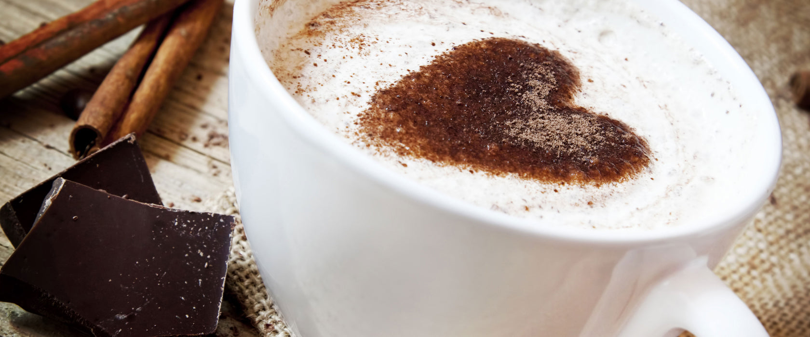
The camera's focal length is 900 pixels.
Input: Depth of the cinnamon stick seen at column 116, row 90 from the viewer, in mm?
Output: 200mm or so.
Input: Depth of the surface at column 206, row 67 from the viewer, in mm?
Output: 230mm or so.
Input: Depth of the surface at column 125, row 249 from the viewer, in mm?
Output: 150mm or so.
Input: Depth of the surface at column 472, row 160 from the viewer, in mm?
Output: 134mm or so.
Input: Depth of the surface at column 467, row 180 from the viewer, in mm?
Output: 131mm or so.
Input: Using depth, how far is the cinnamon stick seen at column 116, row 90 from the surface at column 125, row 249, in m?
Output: That's roughly 0.061m.
